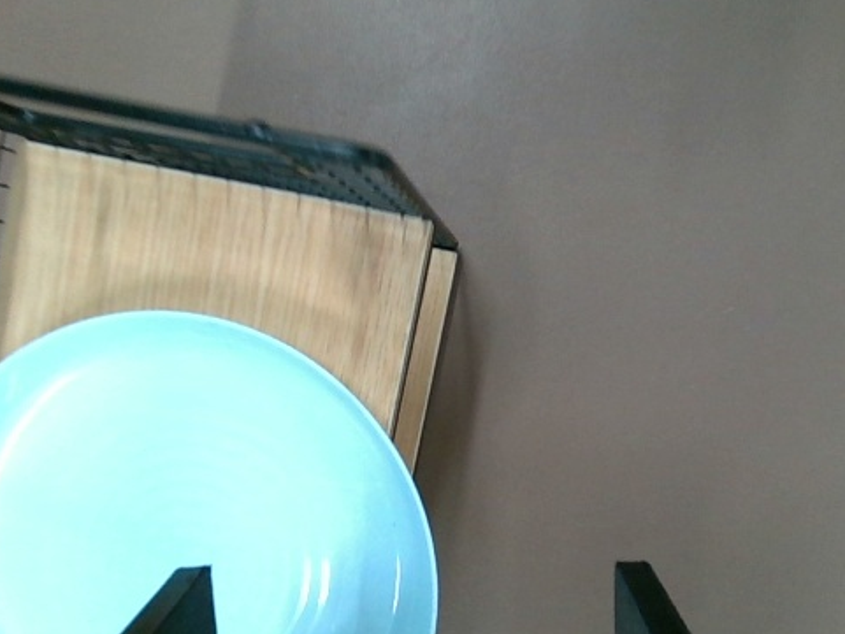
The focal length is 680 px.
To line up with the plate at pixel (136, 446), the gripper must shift left.
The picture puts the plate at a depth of 24 cm.
